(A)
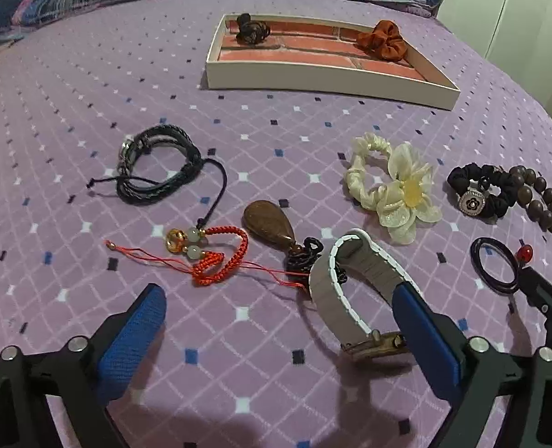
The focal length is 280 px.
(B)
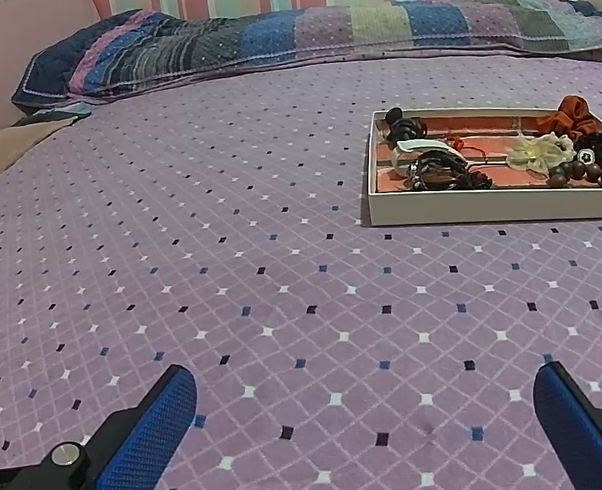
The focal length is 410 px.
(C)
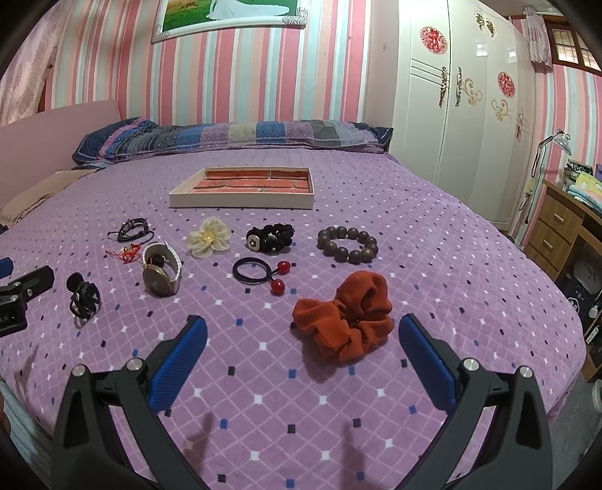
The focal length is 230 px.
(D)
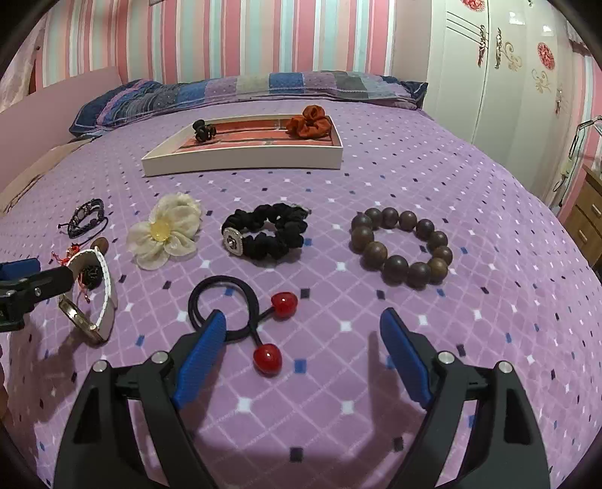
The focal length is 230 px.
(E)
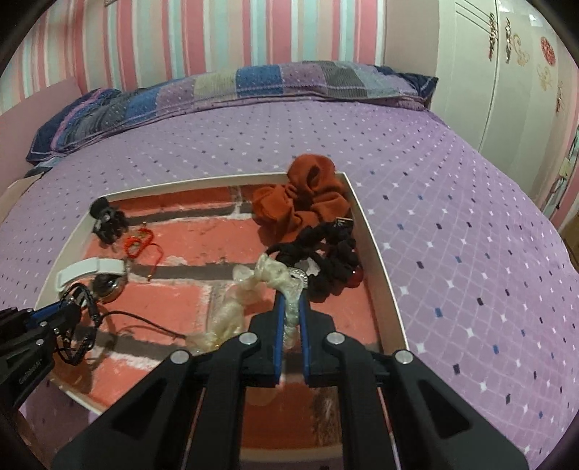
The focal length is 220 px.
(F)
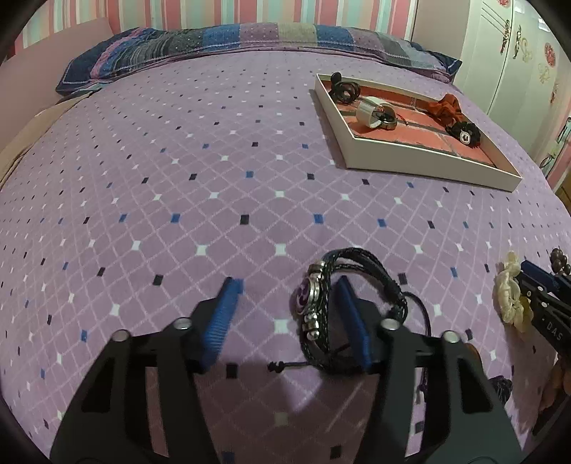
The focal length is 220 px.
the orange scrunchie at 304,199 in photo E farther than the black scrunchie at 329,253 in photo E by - 0.043 m
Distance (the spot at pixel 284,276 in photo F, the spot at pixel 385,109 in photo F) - 0.254 m
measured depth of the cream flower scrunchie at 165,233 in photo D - 0.173 m
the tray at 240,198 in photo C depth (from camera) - 0.474 m
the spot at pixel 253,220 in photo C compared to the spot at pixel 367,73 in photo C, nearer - The spot at pixel 253,220 in photo C
